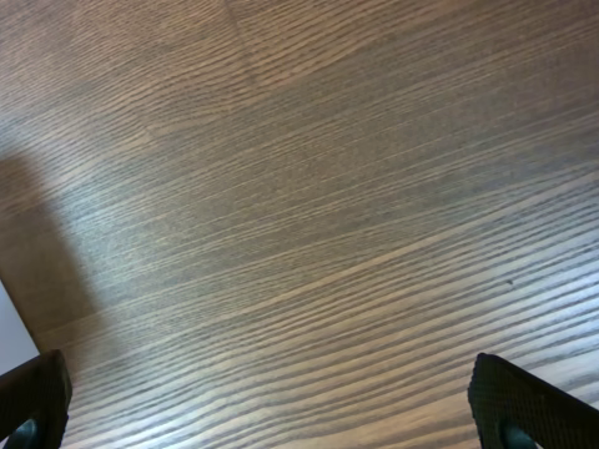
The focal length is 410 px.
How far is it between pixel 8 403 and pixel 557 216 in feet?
0.918

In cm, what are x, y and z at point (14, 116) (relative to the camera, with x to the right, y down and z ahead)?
(-18.7, -7.1, 25.1)

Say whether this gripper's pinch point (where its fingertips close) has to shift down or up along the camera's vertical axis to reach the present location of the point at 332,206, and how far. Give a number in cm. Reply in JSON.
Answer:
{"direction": "up", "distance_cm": 4.6}

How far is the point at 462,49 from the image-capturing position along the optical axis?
0.787ft

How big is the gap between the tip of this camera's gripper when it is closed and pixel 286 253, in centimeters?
16.7

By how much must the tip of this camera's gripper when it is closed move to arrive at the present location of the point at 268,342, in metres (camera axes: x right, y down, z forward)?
(-0.014, 0.044, 0.175)

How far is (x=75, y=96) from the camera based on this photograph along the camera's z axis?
0.249 meters

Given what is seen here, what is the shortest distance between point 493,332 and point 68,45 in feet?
1.068

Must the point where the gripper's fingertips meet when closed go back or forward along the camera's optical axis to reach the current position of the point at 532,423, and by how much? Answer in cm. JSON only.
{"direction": "back", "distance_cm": 1.8}

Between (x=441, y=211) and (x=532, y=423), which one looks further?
(x=441, y=211)

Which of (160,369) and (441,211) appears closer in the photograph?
(441,211)

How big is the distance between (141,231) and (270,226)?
3.35 inches

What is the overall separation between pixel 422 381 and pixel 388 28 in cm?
22.2

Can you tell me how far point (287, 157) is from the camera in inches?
9.90

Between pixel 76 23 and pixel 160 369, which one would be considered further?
pixel 160 369

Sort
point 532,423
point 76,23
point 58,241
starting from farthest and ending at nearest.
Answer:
1. point 58,241
2. point 76,23
3. point 532,423

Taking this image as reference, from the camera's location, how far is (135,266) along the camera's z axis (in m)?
0.264

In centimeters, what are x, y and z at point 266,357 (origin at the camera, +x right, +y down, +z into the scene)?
(-2.3, 8.9, 27.1)

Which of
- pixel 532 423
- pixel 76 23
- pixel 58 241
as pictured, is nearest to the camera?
pixel 532 423

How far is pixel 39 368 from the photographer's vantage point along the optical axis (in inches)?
3.13

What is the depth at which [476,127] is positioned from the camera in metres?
0.246

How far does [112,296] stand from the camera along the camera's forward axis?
26.8cm

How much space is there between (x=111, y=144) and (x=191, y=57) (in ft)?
0.246

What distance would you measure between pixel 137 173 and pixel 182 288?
0.265 feet

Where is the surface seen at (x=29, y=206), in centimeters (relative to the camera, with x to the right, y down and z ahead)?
(-18.2, -1.2, 26.0)

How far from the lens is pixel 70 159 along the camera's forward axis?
0.254 meters

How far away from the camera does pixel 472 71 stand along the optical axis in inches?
9.51
